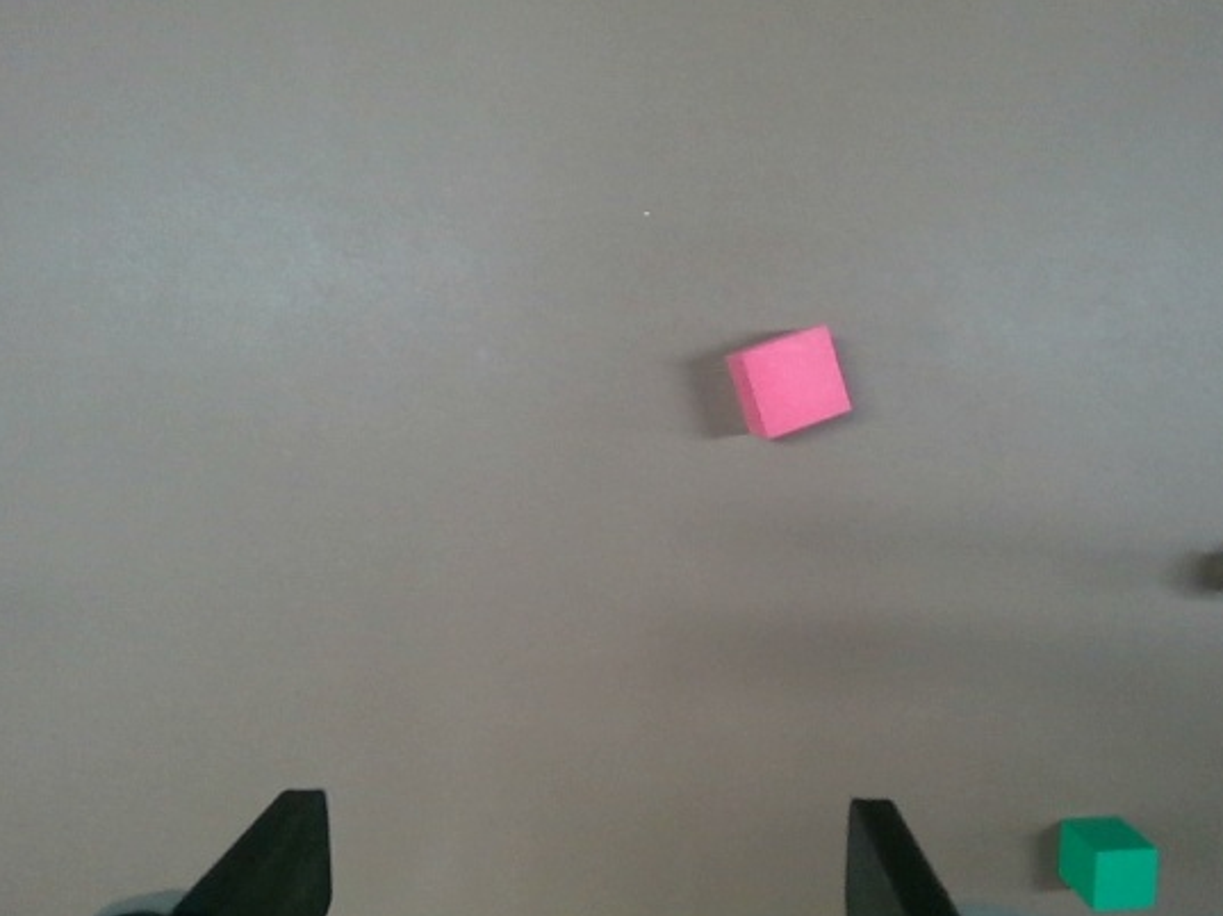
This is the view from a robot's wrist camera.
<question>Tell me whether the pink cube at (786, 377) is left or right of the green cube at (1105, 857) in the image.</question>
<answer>left</answer>
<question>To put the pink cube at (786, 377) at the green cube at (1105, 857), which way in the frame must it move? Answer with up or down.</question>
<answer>down</answer>
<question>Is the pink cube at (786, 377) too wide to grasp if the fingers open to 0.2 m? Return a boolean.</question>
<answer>false</answer>
